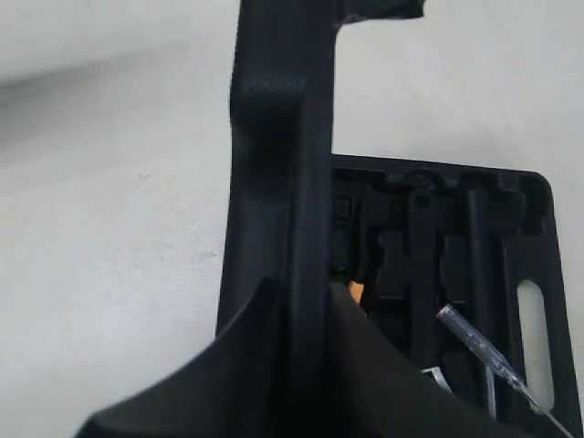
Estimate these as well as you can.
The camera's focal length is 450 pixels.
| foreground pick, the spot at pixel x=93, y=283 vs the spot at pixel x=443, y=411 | The spot at pixel x=443, y=411 |
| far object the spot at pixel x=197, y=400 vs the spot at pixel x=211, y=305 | The spot at pixel x=211, y=305 |
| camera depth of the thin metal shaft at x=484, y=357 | 32 cm |
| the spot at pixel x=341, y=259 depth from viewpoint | 35 cm |
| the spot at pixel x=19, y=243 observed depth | 37 cm |
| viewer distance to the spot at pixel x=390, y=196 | 36 cm |
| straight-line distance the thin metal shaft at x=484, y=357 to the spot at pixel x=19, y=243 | 37 cm |
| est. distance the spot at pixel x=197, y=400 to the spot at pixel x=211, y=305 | 31 cm |
